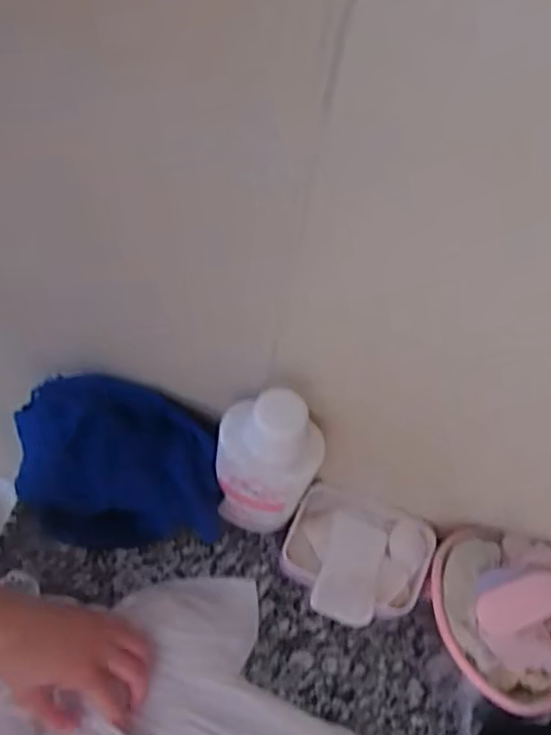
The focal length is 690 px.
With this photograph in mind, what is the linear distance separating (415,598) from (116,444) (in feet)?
0.988

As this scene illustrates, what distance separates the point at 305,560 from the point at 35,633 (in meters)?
0.245

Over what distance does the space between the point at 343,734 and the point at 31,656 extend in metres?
0.281

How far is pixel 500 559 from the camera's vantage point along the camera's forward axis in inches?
22.59

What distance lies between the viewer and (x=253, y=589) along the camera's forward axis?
61.4 centimetres

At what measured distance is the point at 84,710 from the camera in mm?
516

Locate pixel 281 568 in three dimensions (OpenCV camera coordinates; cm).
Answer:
(0.6, 19.1, 63.1)

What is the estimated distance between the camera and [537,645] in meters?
0.526

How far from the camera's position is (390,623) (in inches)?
24.34

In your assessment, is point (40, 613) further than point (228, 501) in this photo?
No

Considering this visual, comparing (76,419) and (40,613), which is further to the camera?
(76,419)

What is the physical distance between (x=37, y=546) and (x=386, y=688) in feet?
1.148

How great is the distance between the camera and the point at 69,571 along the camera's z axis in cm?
60.6

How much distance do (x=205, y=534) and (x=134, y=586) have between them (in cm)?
8.3

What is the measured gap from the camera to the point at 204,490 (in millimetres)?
569

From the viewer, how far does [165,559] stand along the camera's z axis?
0.622m

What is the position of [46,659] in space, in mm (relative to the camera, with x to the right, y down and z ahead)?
(-177, 225, 485)

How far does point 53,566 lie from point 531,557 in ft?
1.379

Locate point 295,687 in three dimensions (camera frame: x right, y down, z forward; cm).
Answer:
(2.0, 28.8, 57.8)

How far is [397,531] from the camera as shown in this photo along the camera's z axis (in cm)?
63.6
